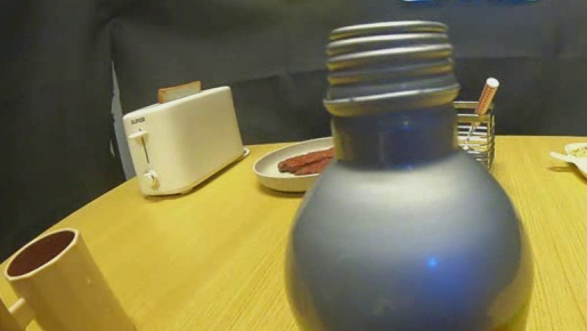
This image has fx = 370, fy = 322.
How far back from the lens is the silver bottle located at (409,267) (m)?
0.067 meters
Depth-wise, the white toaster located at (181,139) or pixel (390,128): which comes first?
pixel (390,128)
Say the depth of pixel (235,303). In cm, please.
27.2 centimeters
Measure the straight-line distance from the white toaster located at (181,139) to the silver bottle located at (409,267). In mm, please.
589 millimeters
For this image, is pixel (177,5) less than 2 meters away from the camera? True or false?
true
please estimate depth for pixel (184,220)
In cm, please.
49.2 centimeters
